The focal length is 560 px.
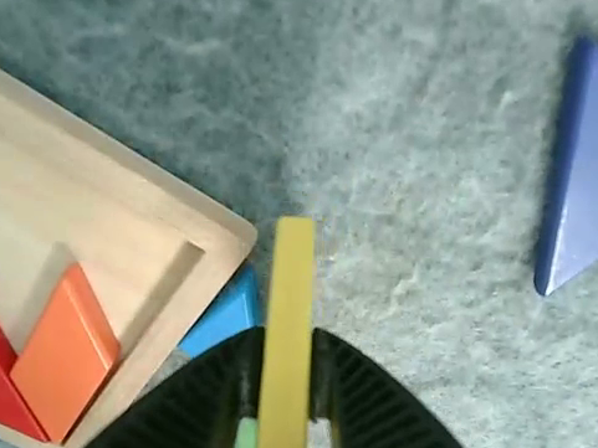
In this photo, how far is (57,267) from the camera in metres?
0.162

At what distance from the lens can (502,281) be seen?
158 mm

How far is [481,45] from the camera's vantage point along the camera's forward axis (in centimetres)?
12.8

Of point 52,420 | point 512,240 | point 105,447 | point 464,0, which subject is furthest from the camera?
point 52,420

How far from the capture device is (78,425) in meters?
0.188

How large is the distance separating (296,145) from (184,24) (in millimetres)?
38

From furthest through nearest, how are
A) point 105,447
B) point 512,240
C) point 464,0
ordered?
point 512,240
point 464,0
point 105,447

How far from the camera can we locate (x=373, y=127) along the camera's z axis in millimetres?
139

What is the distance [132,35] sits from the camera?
13.1cm

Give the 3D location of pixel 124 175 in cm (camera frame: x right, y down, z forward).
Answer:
(-4.3, -1.2, 14.0)

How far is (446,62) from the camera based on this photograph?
0.427ft

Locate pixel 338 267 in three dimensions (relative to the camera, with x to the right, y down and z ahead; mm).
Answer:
(11, 12, 159)

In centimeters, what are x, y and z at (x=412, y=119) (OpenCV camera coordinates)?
(2.8, -2.5, 13.7)

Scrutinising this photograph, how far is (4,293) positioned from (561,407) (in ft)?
0.584

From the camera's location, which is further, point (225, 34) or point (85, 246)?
point (85, 246)

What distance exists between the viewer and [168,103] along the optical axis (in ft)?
0.455

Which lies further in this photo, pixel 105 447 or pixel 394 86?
pixel 394 86

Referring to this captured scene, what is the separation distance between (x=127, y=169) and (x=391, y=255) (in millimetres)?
73

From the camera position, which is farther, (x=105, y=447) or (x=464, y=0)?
(x=464, y=0)

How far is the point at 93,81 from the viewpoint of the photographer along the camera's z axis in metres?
0.137

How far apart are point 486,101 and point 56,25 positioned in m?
0.101

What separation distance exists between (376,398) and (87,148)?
89 millimetres

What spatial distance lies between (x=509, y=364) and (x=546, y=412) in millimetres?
26
